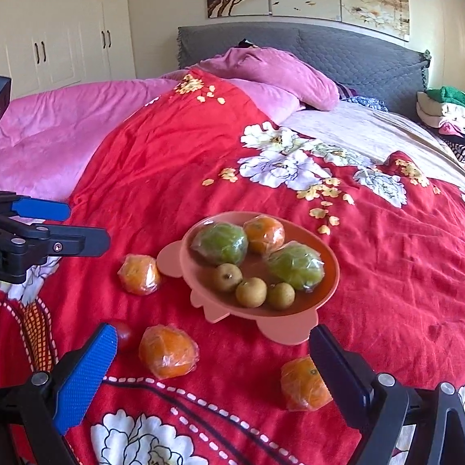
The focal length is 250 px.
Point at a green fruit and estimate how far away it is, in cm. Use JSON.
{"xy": [220, 242], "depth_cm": 23.1}
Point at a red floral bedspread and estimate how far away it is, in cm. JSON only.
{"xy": [211, 423], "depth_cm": 14.6}
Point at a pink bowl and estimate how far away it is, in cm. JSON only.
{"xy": [289, 327], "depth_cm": 17.3}
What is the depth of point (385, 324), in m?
0.172
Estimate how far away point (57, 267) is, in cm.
24.8
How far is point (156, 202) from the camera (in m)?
0.334
